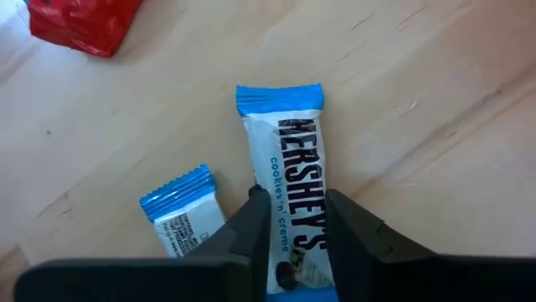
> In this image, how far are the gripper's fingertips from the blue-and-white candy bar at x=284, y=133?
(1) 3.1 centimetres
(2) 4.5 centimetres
1
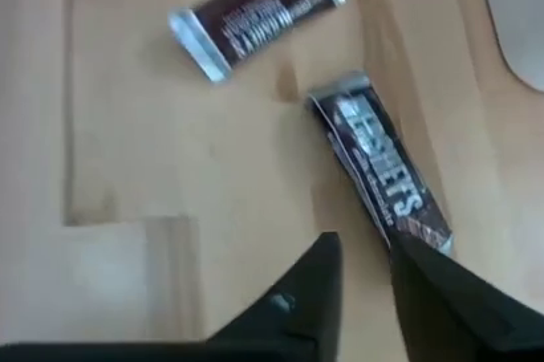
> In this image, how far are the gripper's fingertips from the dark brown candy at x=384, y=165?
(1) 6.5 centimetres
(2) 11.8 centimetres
1
